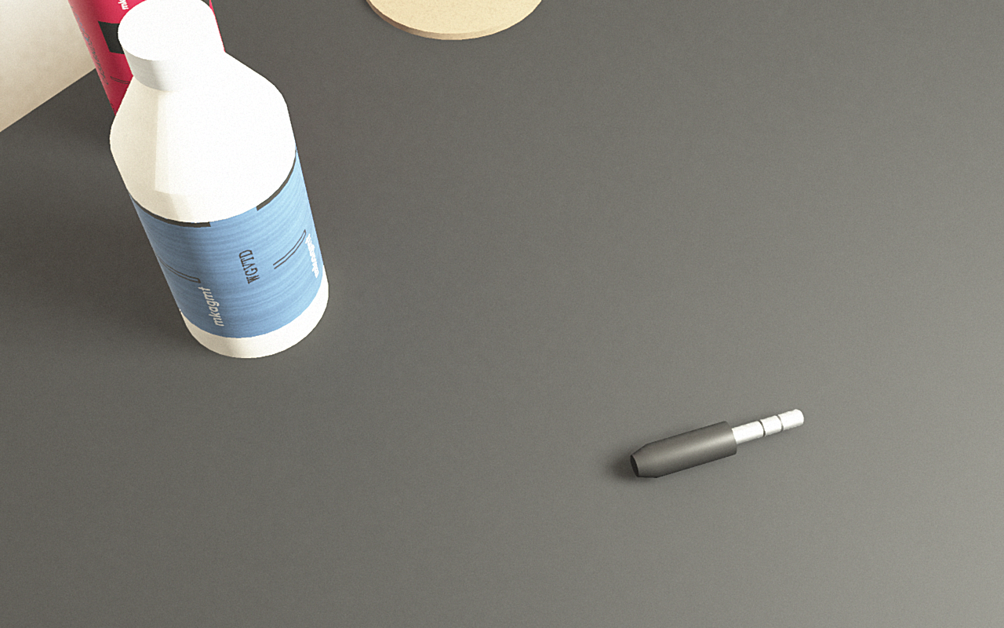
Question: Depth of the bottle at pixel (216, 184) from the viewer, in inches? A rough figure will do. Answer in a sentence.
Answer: The depth at the bottle at pixel (216, 184) is 15 in.

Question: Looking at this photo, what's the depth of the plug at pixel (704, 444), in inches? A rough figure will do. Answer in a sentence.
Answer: The camera sees the plug at pixel (704, 444) at a depth of 17 in.

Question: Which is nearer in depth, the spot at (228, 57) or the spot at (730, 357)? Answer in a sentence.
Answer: In the comparison between the spot at (228, 57) and the spot at (730, 357), the closer to the camera is the spot at (228, 57).

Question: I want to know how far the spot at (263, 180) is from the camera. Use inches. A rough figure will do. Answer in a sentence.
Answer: Seen from the camera, the spot at (263, 180) lies at a depth of 15 in.

